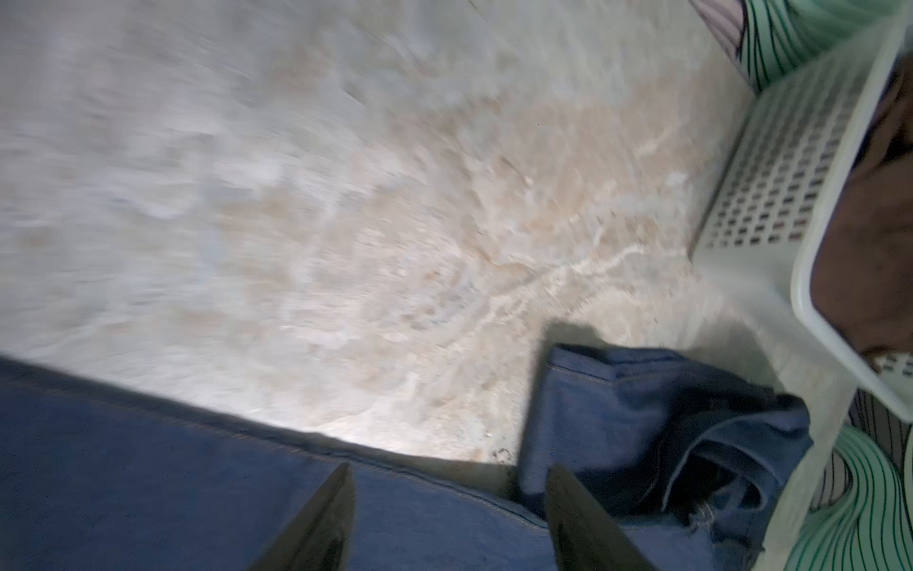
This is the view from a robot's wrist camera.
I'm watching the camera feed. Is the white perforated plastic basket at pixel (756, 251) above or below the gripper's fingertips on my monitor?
In the 2D image, the white perforated plastic basket at pixel (756, 251) is above the gripper's fingertips.

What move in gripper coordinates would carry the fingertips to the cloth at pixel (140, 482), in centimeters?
Move 18.2 centimeters to the left, 9.0 centimeters down and 5.7 centimeters forward.

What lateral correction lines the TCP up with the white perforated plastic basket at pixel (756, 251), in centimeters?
25.0 centimeters to the right.

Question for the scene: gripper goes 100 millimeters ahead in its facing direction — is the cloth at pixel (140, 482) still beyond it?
No

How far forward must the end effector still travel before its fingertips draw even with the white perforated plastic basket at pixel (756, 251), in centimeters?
18.4 centimeters in the pointing direction.

